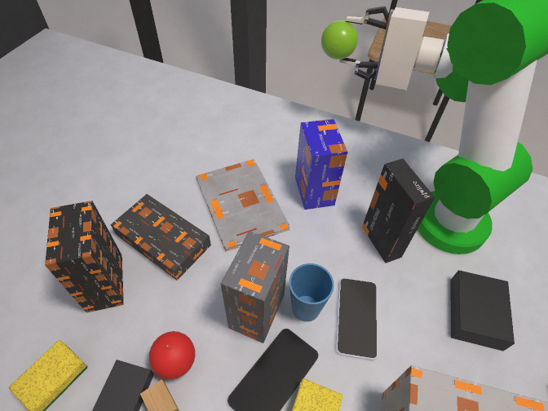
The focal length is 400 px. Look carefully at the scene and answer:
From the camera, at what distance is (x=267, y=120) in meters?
1.022

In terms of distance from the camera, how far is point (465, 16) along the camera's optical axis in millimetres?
546

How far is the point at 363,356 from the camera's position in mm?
667

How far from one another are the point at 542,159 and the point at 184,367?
2238 millimetres

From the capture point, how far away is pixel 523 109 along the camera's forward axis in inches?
23.93

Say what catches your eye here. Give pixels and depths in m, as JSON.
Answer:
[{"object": "phone", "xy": [274, 374], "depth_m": 0.645}, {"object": "box", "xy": [481, 311], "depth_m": 0.689}]

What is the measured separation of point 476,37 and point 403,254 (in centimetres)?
39.3

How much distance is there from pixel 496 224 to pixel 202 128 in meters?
0.690

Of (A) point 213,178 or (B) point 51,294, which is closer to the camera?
(B) point 51,294

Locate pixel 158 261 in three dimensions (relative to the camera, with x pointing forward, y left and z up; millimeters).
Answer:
(736, 212, -102)

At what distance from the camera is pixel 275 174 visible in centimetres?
91.3

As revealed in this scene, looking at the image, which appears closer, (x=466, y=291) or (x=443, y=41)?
(x=466, y=291)

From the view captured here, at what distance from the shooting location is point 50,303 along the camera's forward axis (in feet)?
2.340

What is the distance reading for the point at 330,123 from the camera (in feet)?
2.554

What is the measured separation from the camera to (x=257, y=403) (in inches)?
24.39

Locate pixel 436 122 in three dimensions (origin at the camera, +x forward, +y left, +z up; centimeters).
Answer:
(204.9, -81.1, 41.4)

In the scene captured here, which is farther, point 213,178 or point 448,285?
point 213,178

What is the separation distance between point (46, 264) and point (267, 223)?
0.402 metres
